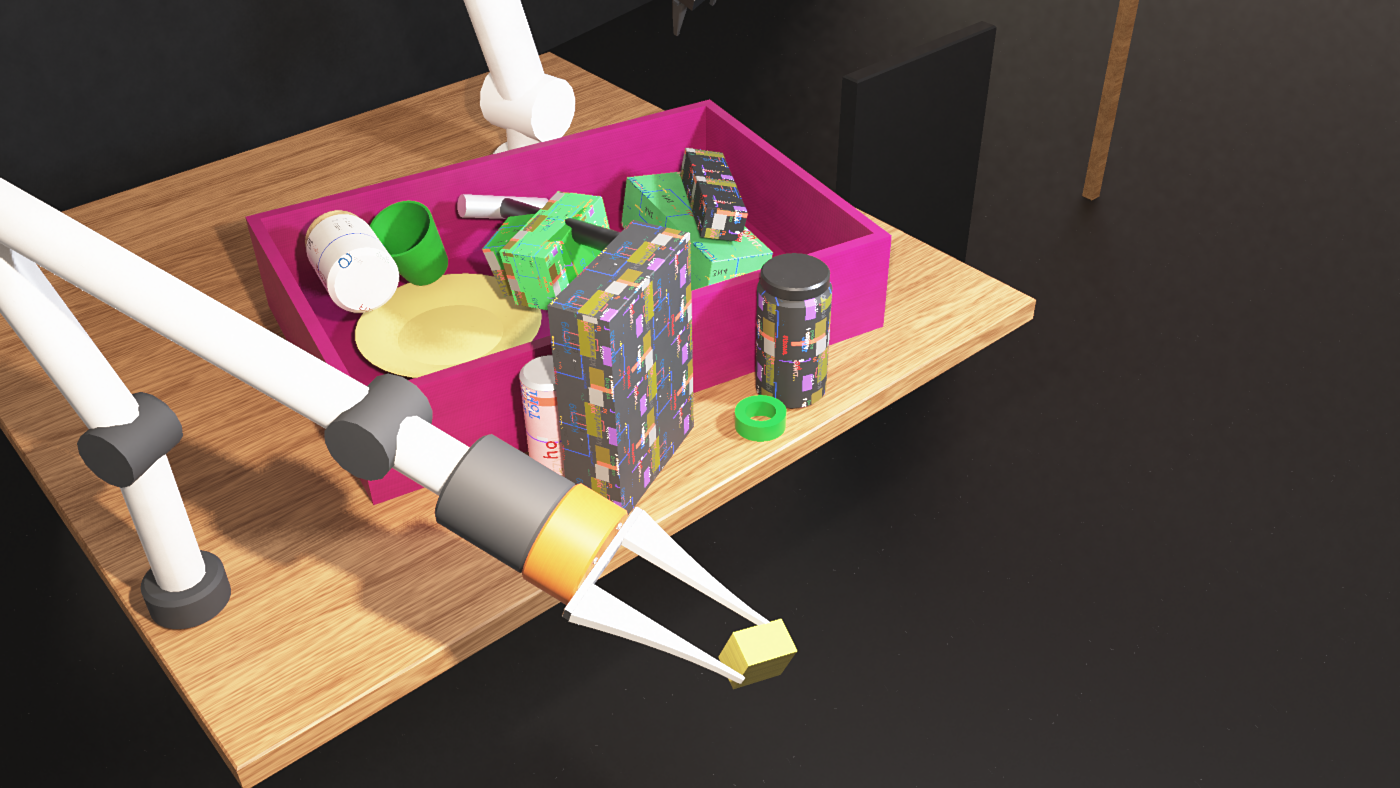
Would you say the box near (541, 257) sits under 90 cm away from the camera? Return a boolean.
False

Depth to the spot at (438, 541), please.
118 cm

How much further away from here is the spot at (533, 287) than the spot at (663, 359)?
19 cm

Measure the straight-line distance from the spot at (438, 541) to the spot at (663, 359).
27 cm

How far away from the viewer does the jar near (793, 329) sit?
127 cm

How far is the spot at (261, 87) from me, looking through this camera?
352 cm

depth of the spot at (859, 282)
139 cm

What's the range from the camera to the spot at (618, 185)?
164 cm

